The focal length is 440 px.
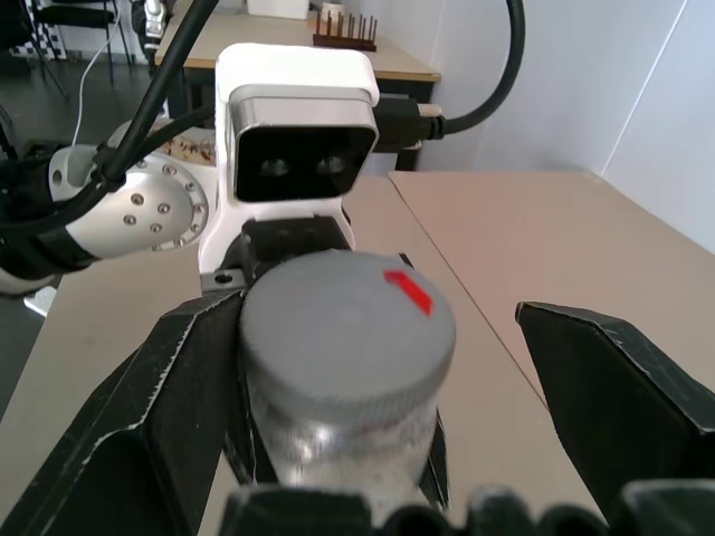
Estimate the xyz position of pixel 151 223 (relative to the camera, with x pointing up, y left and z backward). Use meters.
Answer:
(0.023, 0.104, -0.227)

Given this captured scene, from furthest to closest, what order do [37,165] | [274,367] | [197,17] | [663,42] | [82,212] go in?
[663,42], [37,165], [82,212], [197,17], [274,367]

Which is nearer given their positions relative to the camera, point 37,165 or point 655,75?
point 37,165

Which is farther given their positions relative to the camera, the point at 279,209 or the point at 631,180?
the point at 631,180

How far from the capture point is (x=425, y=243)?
1.737 ft

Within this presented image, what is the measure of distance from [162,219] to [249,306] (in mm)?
152

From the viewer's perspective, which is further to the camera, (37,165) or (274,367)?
(37,165)

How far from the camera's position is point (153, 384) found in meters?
0.061

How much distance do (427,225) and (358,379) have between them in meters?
0.498

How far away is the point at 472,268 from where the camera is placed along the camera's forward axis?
49.5cm

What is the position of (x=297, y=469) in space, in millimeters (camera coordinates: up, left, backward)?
(-43, 12, -94)

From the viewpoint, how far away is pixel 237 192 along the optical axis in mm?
136

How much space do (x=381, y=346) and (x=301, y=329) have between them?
0.017 m

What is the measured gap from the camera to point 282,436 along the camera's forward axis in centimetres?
9.1

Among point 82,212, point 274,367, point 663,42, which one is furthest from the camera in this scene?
point 663,42

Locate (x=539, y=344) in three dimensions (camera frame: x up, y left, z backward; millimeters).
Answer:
(-16, -40, -93)

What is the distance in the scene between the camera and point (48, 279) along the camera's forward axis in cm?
24.5

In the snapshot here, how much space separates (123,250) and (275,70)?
0.528 ft

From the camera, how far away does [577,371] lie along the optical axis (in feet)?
0.264

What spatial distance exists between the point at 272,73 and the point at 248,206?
0.045 metres

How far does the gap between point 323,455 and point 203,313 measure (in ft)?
0.124

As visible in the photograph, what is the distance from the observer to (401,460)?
0.096 m

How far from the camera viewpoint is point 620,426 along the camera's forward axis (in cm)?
6.9
